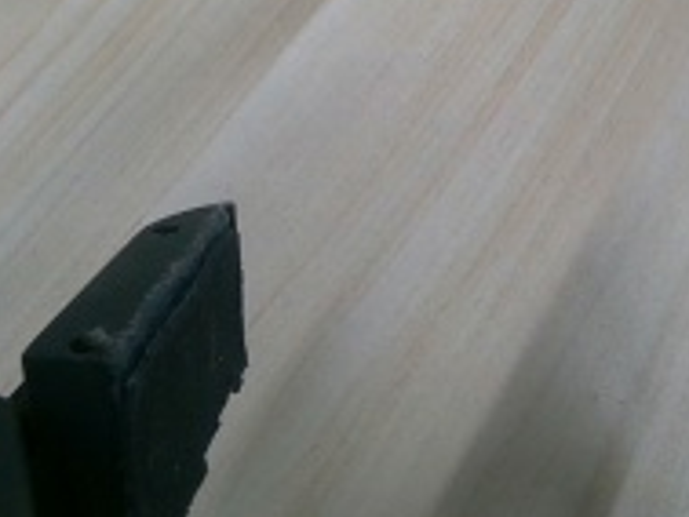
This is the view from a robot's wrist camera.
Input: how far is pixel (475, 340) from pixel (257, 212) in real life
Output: approximately 42 mm
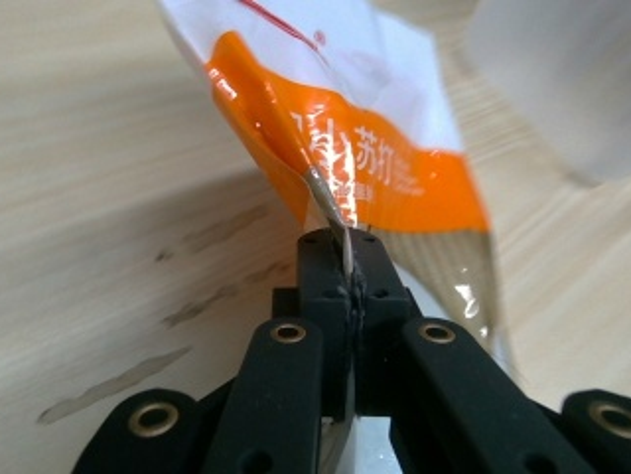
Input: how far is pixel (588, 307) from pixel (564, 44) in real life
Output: approximately 134 mm
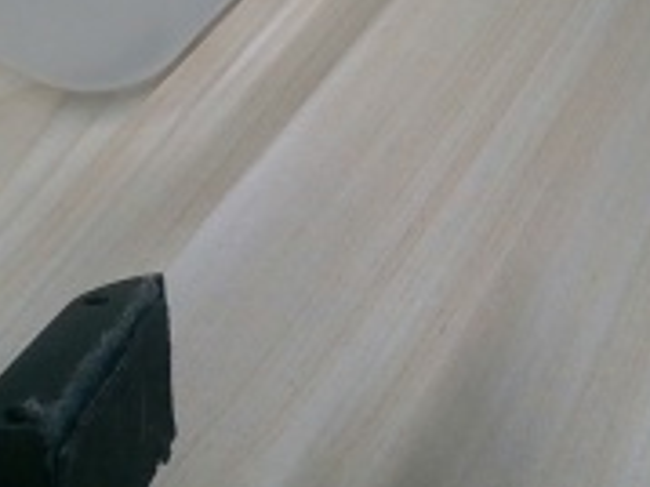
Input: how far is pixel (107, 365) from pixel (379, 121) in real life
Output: approximately 119 mm
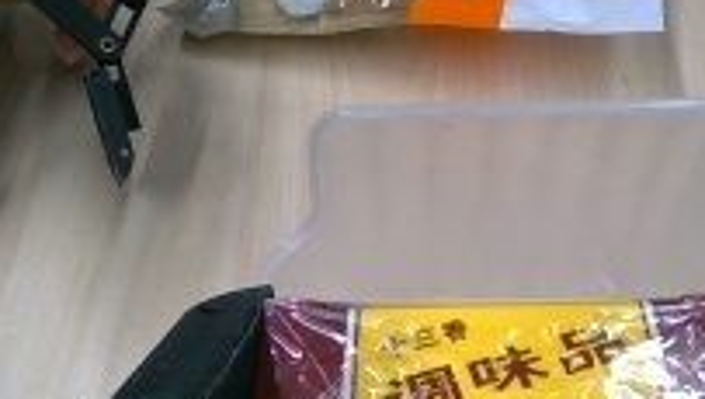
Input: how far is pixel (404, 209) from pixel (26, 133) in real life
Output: approximately 187 mm
